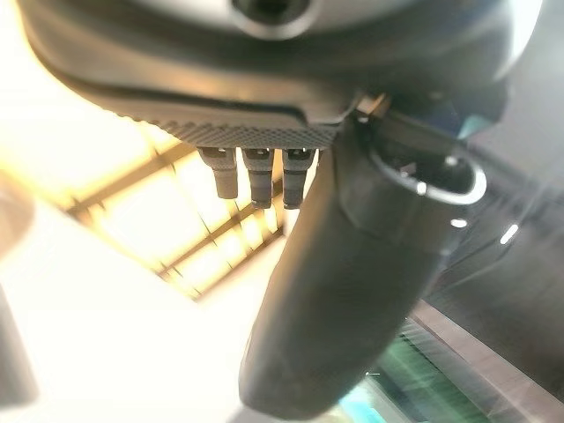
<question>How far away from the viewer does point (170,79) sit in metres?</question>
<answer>0.051 m.</answer>
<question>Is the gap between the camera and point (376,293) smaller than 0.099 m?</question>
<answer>Yes.</answer>
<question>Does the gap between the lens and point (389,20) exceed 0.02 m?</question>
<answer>Yes.</answer>
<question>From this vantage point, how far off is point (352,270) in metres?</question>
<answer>0.070 m.</answer>
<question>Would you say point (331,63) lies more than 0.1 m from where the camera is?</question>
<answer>No.</answer>
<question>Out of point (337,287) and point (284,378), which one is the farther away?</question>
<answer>Point (284,378).</answer>
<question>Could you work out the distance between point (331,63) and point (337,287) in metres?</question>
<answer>0.054 m.</answer>
